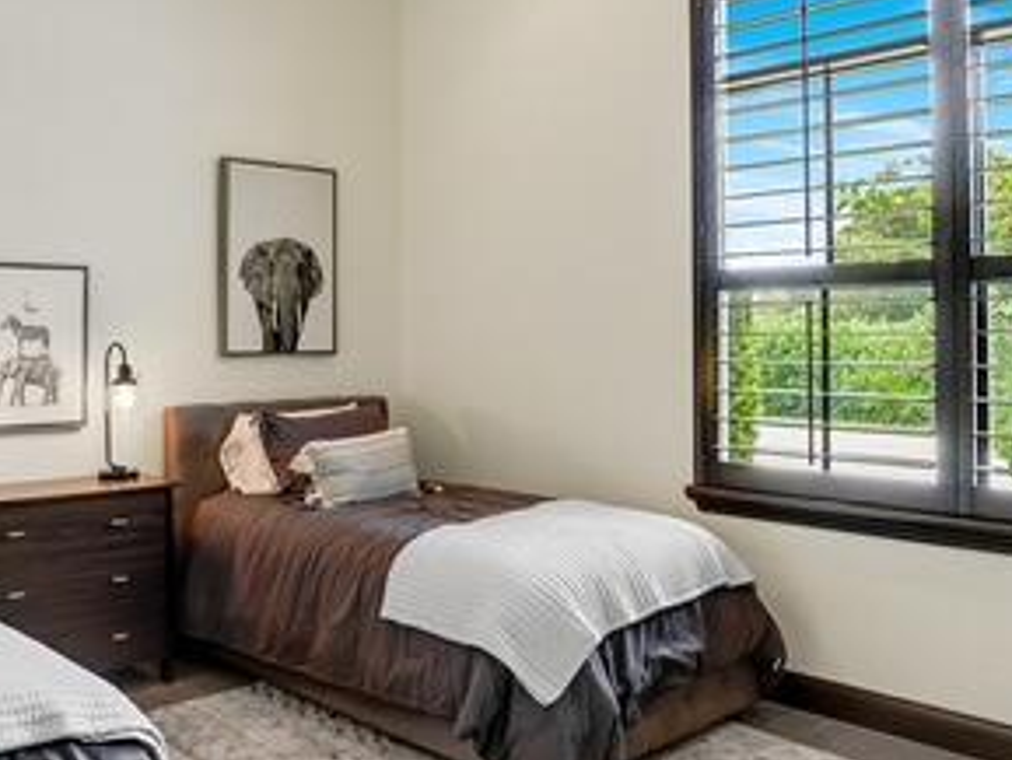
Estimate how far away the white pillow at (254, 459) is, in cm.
437.9
